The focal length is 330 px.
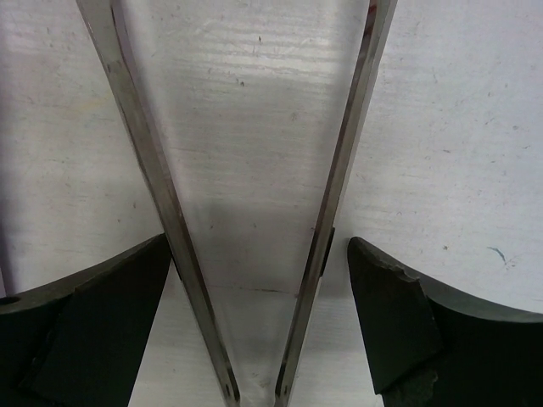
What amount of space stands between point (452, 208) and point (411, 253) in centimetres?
2.7

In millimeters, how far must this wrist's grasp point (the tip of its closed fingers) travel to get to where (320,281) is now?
36

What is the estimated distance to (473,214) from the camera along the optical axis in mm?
149

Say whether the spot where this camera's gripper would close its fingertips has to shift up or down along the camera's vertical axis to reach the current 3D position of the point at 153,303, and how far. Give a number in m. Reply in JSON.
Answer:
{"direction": "down", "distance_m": 0.021}

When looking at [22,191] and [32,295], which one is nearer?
[32,295]

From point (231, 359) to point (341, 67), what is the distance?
0.15 meters

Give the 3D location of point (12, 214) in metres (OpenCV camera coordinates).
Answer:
(-0.115, 0.002, 0.145)

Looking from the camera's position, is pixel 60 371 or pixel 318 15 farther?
pixel 318 15

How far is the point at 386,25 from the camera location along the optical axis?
12.5 centimetres

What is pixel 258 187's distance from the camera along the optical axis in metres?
0.14

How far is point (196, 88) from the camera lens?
0.431 ft

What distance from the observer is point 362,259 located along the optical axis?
0.13 metres

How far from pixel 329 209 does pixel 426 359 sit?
0.08 m

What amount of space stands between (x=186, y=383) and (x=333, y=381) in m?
0.08

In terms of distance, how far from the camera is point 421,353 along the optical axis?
0.08 meters

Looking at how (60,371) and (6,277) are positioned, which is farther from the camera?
(6,277)

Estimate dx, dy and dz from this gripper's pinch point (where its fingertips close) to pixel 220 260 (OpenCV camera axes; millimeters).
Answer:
(-18, 8, 5)

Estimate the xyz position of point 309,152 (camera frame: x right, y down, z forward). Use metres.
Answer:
(0.016, -0.024, 0.140)

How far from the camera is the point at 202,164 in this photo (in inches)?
5.54

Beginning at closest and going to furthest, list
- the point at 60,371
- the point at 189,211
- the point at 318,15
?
the point at 60,371 → the point at 318,15 → the point at 189,211

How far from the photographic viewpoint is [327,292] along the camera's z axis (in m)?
0.16

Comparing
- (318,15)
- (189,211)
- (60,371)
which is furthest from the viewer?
(189,211)

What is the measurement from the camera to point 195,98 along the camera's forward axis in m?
0.13

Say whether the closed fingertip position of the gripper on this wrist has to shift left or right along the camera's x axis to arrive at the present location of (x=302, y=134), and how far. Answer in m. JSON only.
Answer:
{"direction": "right", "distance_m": 0.019}

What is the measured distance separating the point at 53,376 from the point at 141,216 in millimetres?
82

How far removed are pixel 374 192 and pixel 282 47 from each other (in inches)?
2.79

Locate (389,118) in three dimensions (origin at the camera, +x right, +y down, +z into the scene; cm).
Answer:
(4.8, -3.7, 13.6)
